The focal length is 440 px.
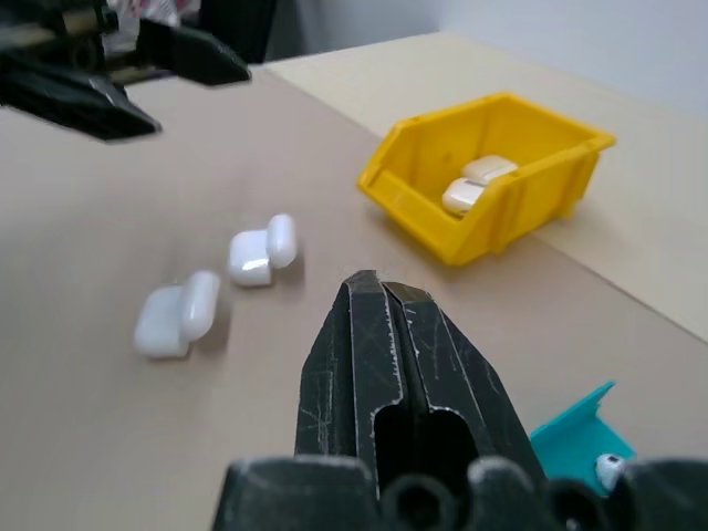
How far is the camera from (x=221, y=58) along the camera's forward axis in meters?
0.245

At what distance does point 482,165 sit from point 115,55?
11.78 inches

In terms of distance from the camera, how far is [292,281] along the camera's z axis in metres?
0.307

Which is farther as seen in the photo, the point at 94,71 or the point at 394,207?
the point at 394,207

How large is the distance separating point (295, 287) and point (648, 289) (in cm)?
25.1

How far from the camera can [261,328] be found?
0.903 feet

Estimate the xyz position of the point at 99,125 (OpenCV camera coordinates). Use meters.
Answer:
(-0.101, -0.056, 0.174)

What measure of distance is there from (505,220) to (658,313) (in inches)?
4.72

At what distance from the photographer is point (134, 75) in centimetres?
23.1

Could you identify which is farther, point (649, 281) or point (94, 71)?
point (649, 281)

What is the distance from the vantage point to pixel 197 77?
246mm

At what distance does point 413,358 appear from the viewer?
6.6cm

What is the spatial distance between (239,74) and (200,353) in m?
0.163

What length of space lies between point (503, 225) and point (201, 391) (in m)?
0.223

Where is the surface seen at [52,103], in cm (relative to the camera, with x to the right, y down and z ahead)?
(-11.7, -6.3, 17.1)

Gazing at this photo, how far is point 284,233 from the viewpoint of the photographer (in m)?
0.300

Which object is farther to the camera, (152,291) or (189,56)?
(152,291)

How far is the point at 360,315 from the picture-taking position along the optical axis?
0.072m

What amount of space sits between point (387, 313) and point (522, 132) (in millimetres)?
373

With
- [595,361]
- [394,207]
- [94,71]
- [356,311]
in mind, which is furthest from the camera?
[394,207]

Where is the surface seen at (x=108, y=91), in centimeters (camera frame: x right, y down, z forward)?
(-9.6, -6.9, 17.3)

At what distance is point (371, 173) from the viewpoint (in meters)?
0.345

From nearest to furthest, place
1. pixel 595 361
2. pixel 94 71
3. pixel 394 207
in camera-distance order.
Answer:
pixel 94 71 < pixel 595 361 < pixel 394 207
